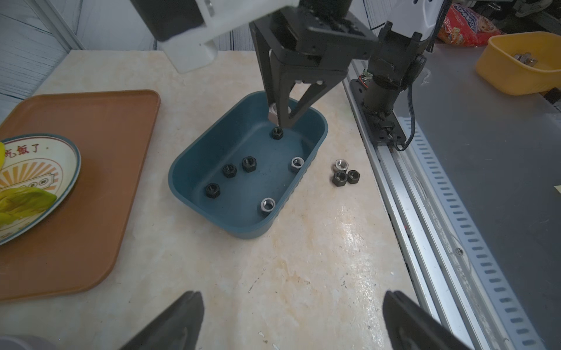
From fingertips to the black nut at x=250, y=162, what's the distance? Roughly is fine. Write numbers in words.
two hundred seventy-six millimetres
In the approach direction, what's the distance between the fingertips and the silver nut at x=342, y=165? Roughly is fine. Write numbers in words.
two hundred seventy-one millimetres
Must the jaws be moved left so they line up with the silver nut at x=342, y=165?
no
